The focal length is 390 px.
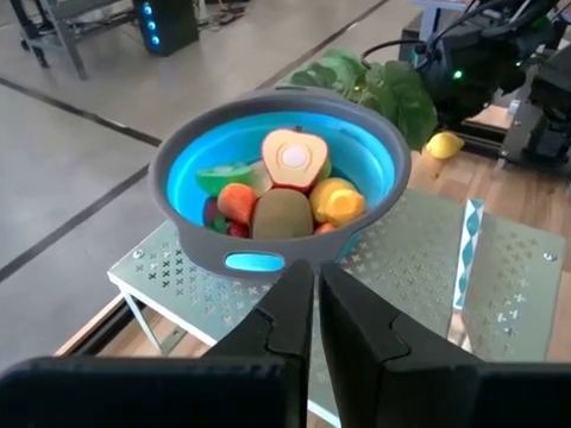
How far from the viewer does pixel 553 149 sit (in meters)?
0.600

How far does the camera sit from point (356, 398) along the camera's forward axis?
0.234 ft

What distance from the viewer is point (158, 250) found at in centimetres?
33.8

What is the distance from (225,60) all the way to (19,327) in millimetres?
2541

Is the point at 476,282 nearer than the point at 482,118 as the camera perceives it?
Yes

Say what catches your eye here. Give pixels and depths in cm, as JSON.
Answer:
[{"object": "fruit", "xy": [277, 214], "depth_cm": 29.6}]

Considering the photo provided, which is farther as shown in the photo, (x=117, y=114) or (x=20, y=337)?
(x=117, y=114)

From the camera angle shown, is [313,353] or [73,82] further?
[73,82]

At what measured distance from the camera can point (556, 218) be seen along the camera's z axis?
0.550 m

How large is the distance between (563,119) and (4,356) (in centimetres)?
174.3

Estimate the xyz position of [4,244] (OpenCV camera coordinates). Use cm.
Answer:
(-133.2, 14.4, 177.6)

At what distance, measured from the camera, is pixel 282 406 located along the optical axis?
36mm

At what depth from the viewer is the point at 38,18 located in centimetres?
347.8

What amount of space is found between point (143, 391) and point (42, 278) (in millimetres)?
1894

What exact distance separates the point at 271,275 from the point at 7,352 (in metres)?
1.588

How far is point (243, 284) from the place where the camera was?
0.307m

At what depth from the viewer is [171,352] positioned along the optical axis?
0.430m

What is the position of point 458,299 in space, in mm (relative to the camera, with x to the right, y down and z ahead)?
(126, 62, 281)
